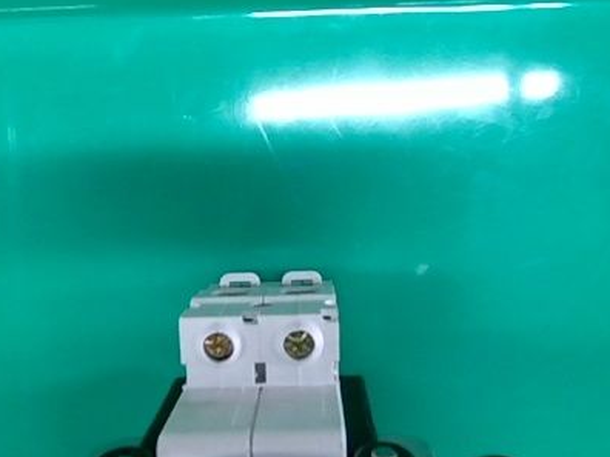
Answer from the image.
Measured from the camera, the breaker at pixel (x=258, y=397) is 13.8 cm away.
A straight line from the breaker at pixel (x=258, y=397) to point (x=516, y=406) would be 9.0 cm long.
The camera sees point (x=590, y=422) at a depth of 18.4 cm.
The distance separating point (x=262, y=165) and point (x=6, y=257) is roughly 8.3 cm.
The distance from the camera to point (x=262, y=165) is 17.4 cm.
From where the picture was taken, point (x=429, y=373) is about 18.3 cm away.
